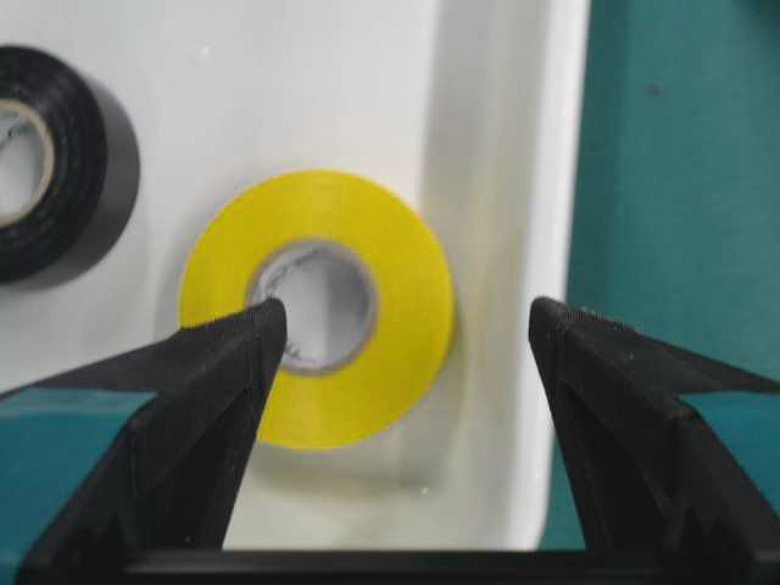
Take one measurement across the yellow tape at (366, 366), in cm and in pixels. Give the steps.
Actual size ~ 7.5 cm
Edges: (244, 191), (401, 416)
Size in pixels = sqrt((401 - 244)**2 + (416 - 191)**2) = 274 px
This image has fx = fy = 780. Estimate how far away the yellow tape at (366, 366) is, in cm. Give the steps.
Depth = focal length * actual size / size in pixels = 780 * 7.5 / 274 = 21.4 cm
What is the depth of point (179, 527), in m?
0.123
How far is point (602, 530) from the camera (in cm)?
12.2
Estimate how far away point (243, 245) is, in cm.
21.2
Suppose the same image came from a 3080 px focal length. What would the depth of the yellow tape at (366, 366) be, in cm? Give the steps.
Depth = focal length * actual size / size in pixels = 3080 * 7.5 / 274 = 84.3 cm
